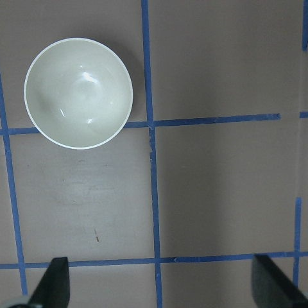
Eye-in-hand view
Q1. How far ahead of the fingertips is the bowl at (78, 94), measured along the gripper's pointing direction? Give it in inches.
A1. About 13.0 in along the axis.

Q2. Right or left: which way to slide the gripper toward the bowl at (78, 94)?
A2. Left.

